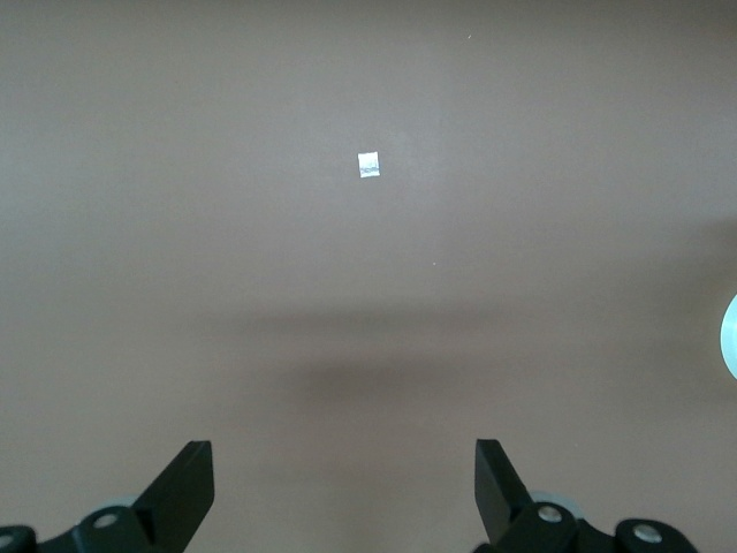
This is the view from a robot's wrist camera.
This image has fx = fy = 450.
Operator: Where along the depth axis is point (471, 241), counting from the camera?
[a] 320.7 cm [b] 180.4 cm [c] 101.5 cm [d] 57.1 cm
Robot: d
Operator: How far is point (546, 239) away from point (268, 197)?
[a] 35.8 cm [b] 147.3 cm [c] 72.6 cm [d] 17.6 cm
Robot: a
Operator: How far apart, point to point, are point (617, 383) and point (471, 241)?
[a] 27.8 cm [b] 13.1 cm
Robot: a
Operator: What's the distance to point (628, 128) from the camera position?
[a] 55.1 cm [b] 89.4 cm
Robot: a
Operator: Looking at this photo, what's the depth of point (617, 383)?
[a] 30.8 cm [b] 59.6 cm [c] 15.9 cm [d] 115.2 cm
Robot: b
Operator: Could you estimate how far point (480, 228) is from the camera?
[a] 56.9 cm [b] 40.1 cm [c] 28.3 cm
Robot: a
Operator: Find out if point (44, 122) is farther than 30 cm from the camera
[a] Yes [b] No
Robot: a
